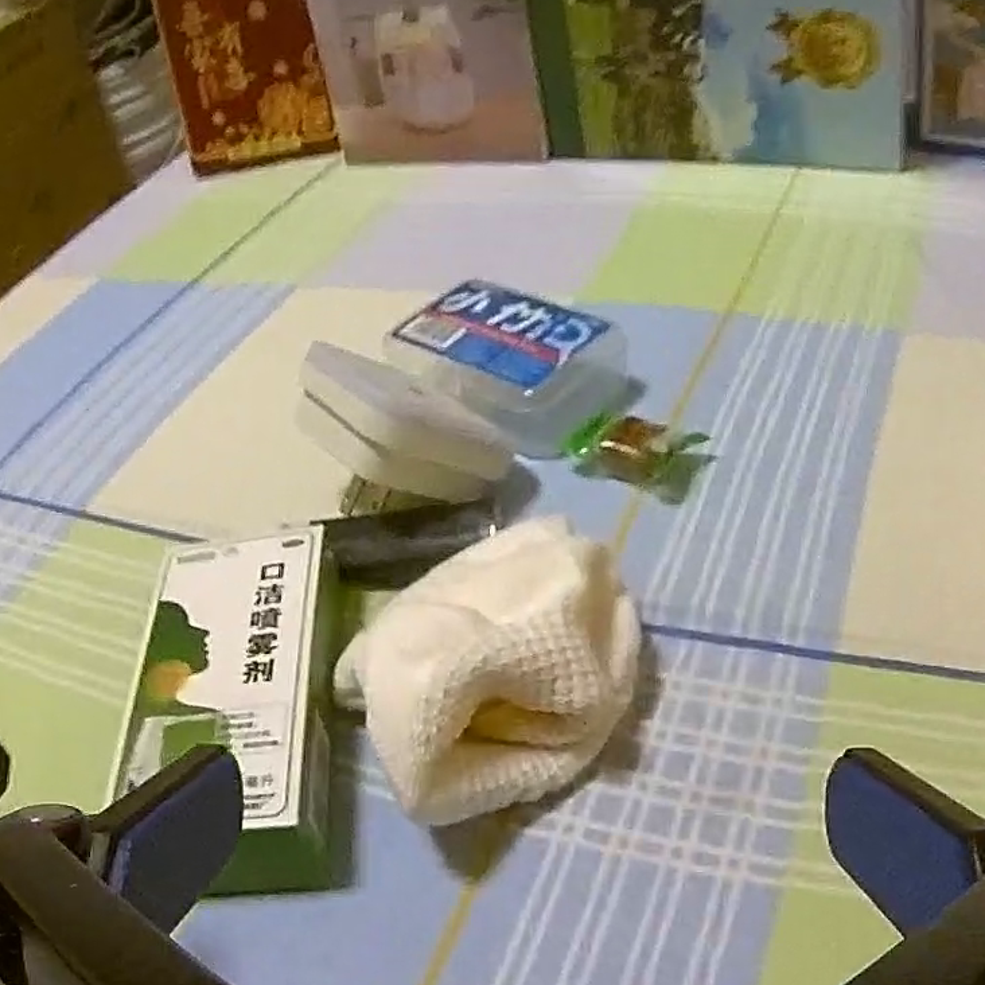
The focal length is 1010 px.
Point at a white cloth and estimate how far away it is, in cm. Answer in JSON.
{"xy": [494, 677], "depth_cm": 23.7}
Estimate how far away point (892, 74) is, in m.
0.460
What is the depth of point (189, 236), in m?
0.558
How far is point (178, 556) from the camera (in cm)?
31.0
